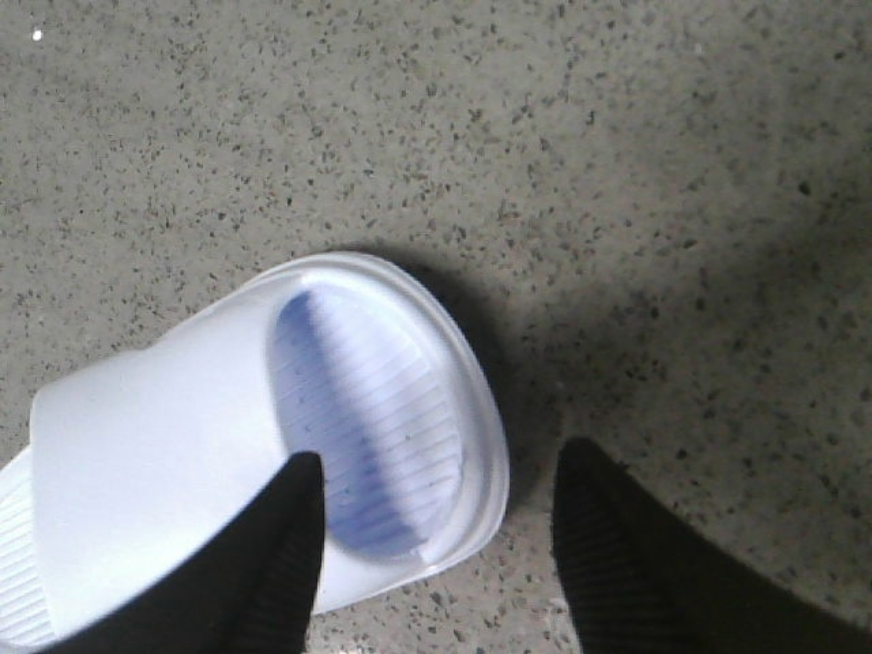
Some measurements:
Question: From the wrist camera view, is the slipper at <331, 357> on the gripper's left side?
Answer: yes

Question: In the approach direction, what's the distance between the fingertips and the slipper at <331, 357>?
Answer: The forward offset of the slipper at <331, 357> from the gripper's fingertips along the approach axis is 7.4 centimetres.

